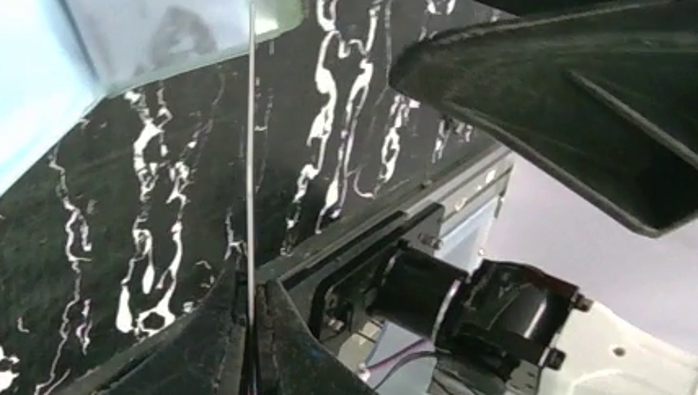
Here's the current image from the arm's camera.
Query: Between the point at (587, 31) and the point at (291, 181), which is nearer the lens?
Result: the point at (587, 31)
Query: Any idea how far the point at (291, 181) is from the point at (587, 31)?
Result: 0.267 meters
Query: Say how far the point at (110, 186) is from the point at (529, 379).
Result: 0.332 meters
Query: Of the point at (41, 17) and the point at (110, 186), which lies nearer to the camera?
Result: the point at (41, 17)
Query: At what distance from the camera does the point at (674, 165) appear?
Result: 0.183 meters
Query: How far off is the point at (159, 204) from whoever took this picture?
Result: 0.306 meters
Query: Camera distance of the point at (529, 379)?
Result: 0.493 meters
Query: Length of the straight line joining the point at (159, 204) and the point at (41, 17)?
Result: 0.114 meters
